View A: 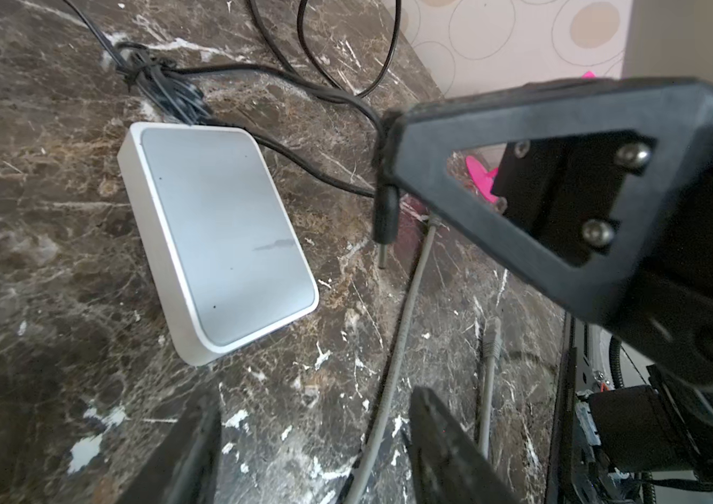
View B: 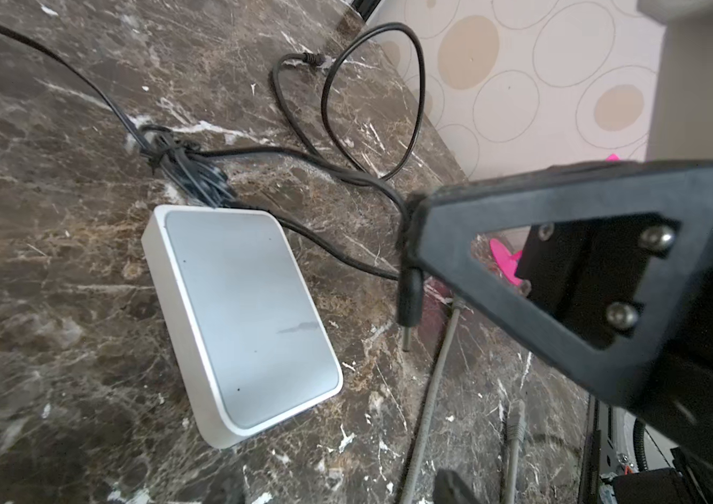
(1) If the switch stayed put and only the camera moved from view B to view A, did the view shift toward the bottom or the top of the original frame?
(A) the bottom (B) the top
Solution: A
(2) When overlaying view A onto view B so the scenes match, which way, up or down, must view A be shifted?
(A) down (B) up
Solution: A
